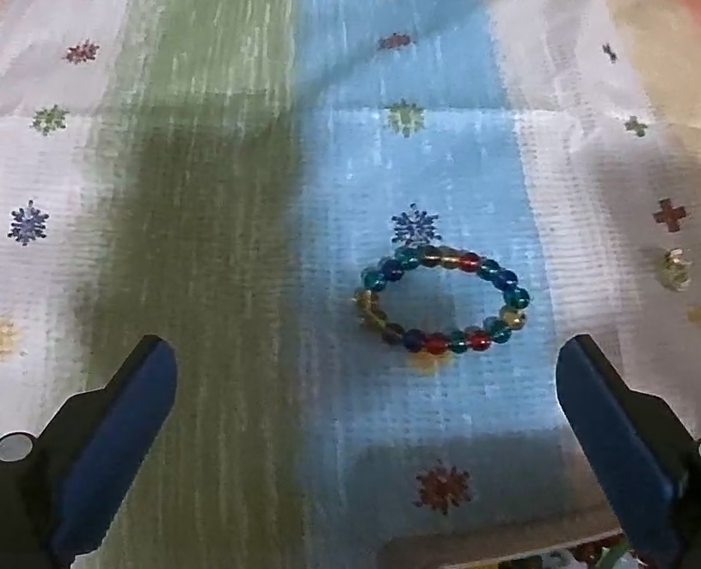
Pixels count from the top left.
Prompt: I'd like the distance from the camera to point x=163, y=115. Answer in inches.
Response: About 9.8 in.

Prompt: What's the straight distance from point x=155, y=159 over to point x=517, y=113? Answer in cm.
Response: About 18.8 cm.

